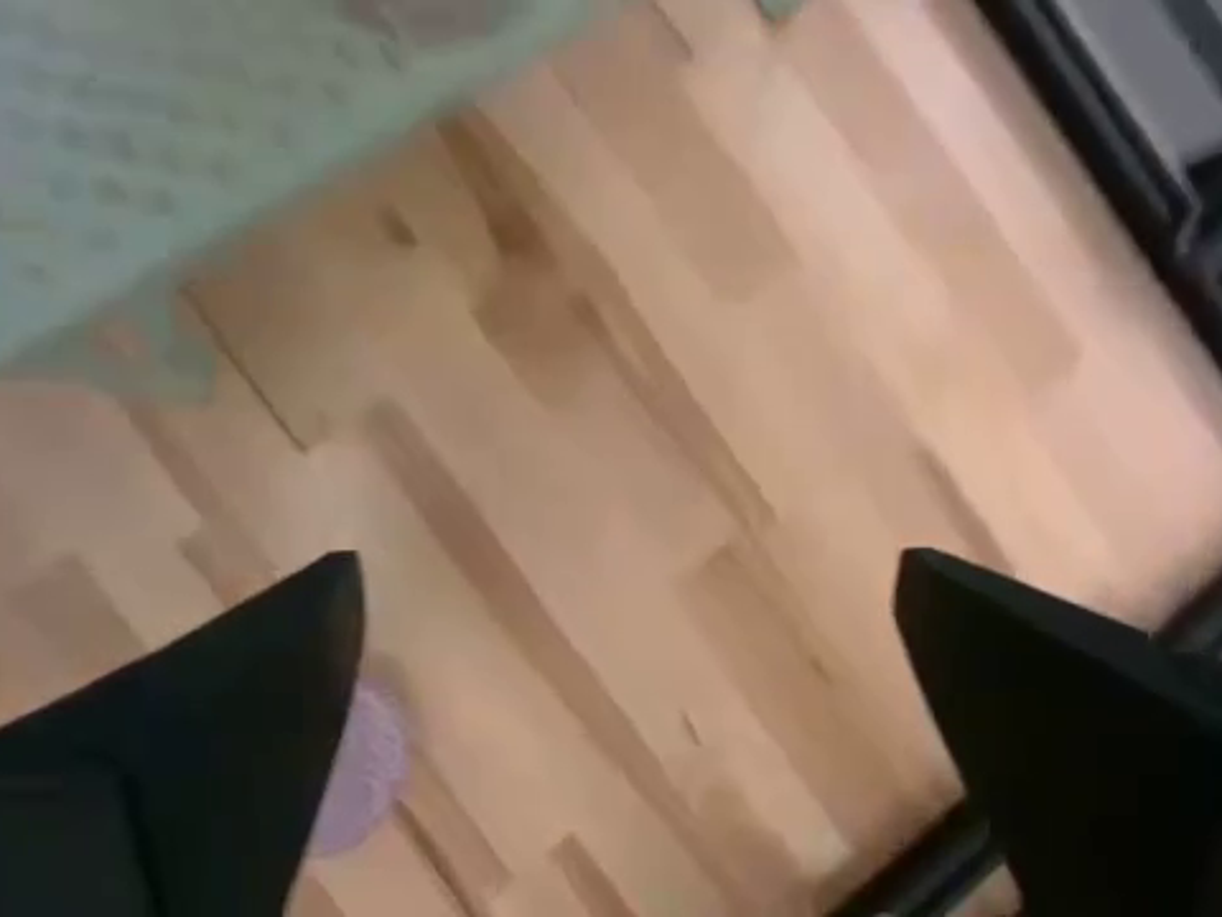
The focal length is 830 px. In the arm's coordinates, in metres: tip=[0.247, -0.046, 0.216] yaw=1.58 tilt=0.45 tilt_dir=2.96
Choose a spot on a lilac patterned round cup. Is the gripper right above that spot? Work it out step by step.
Lilac patterned round cup: pixel (370, 760)
Spot straight below the gripper: (549, 547)
Gap right in the picture ≈ -0.064 m
Gap up in the picture ≈ -0.071 m
Picture right, in the arm's axes = (cos(yaw), sin(yaw)) = (cos(1.58), sin(1.58)) = (-0.009, 1.000)
Picture up, in the arm's axes = (-sin(yaw), cos(yaw)) = (-1.000, -0.009)
Move = gap right × picture right + gap up × picture up = -0.064 × (-0.009, 1.000) + (-0.071) × (-1.000, -0.009) = (0.072, -0.063) m
New position = tip + move = (0.247, -0.046) + (0.072, -0.063) = (0.319, -0.109) m
Distance to move = √(0.072² + (-0.063)²) = 0.096 m
Lined up (within 0.02 m)? 0.096 ≥ 0.02, so no
